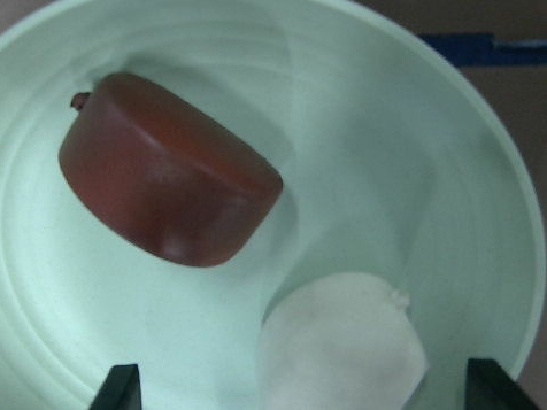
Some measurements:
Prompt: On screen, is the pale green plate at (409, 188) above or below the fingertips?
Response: above

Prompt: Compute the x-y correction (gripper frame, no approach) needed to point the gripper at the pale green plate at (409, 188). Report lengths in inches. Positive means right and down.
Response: [1.4, -2.2]

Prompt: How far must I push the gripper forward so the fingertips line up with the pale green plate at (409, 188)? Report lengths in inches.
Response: 0.6

